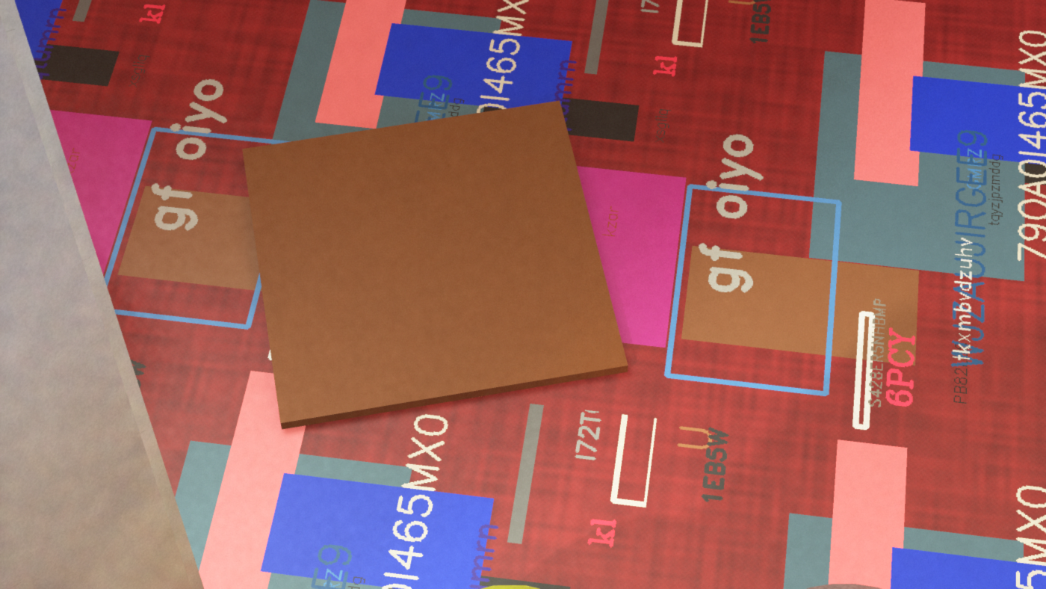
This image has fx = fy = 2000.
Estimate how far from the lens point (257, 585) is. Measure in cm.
55.3
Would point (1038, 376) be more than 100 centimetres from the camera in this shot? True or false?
false
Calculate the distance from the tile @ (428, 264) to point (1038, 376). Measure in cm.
18.5
